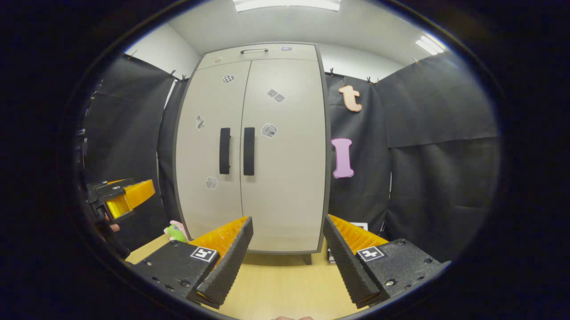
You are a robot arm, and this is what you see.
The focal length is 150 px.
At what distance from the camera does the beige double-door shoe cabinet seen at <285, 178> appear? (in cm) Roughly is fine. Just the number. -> 41
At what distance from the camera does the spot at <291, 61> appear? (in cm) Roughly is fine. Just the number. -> 40
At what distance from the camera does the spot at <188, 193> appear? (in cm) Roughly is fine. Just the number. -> 40
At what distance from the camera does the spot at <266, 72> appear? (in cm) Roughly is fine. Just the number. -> 39
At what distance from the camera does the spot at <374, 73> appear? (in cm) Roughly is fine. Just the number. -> 92
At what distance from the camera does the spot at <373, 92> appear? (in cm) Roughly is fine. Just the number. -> 93
